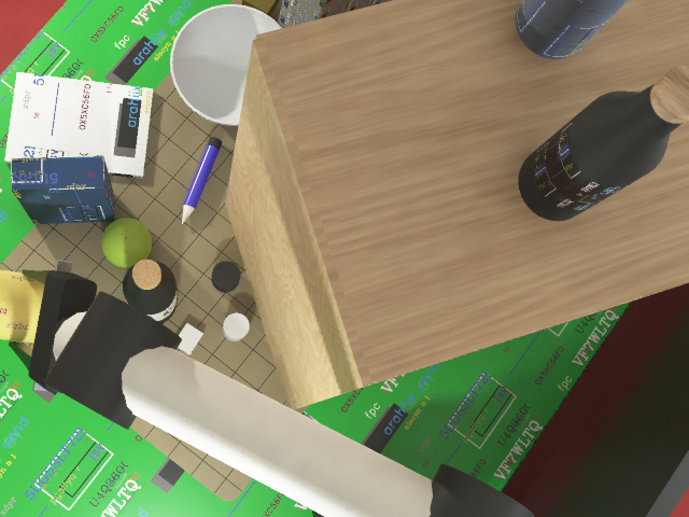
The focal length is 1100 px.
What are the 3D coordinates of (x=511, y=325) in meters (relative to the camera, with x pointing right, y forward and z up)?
(0.127, 0.836, -0.051)

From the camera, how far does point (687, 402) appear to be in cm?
119.5

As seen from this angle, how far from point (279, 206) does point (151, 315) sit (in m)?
0.366

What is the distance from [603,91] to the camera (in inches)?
34.60

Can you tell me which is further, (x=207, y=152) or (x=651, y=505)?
(x=207, y=152)

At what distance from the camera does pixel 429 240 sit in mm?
838

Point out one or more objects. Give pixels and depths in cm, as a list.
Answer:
- cylinder (236, 326): 136.1 cm
- book (80, 122): 139.6 cm
- marker (200, 177): 139.9 cm
- box (64, 189): 120.5 cm

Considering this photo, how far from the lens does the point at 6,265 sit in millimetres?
1363

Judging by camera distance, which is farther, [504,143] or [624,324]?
[624,324]

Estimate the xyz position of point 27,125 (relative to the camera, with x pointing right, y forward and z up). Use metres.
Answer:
(-0.399, 1.385, 0.167)

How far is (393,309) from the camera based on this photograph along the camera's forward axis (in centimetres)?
82.5

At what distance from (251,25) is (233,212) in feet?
0.855

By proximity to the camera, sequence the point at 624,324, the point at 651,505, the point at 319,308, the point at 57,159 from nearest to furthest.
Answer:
the point at 319,308, the point at 651,505, the point at 57,159, the point at 624,324

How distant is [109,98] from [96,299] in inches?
21.03

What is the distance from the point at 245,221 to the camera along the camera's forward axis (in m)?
1.241

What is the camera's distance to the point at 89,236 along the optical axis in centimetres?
138.3

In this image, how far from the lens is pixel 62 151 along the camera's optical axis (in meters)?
1.386

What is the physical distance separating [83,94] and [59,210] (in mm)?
179
